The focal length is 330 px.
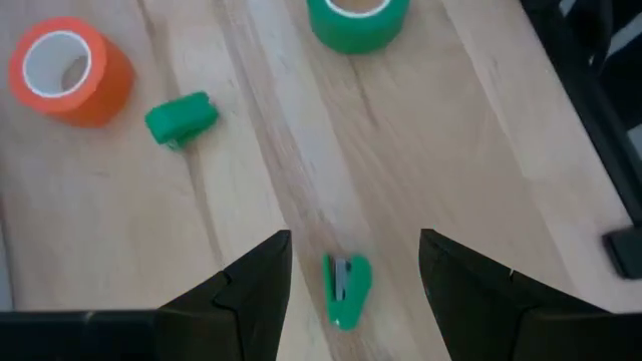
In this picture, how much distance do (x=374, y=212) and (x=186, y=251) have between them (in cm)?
11.6

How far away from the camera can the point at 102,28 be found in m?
0.227

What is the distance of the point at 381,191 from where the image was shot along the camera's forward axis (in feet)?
0.632

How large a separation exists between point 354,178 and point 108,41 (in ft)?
0.587

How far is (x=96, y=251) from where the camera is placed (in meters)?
0.201

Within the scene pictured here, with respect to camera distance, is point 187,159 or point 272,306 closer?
point 272,306

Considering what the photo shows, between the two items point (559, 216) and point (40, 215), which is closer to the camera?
point (559, 216)

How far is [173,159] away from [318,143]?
3.68 inches

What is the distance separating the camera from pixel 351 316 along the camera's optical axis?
6.69 inches

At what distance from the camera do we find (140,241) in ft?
0.656

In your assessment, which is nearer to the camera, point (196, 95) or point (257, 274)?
point (257, 274)

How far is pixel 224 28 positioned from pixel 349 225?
6.16 inches

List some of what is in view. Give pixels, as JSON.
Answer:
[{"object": "green tape", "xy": [357, 15]}]

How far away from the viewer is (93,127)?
21.5 centimetres

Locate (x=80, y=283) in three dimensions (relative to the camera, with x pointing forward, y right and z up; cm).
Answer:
(19.9, -15.0, -6.2)

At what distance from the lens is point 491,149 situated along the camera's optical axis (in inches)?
7.54

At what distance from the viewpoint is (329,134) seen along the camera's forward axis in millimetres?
201

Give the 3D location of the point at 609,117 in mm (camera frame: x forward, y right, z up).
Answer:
(189, 168, 39)
